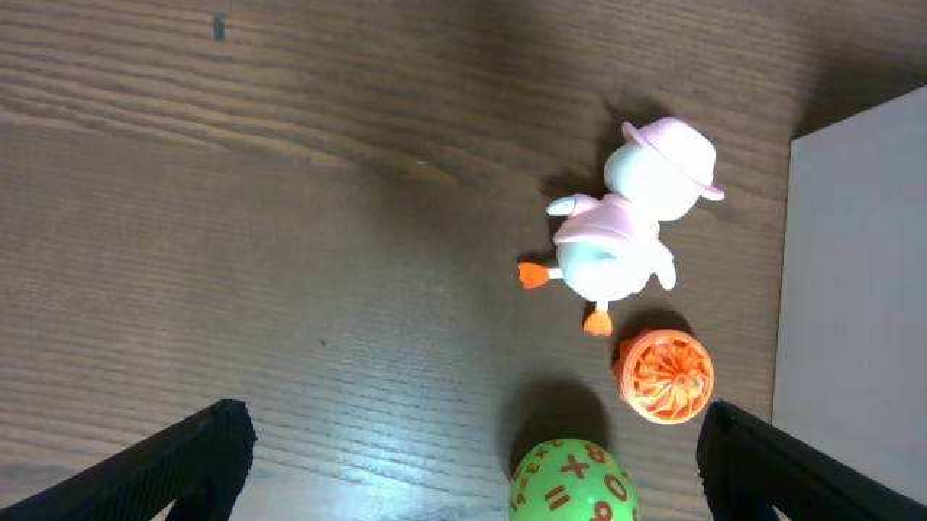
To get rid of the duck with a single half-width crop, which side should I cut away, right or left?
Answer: right
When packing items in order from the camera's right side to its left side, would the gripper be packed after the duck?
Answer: yes
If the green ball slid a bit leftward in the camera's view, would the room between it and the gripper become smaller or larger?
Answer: smaller
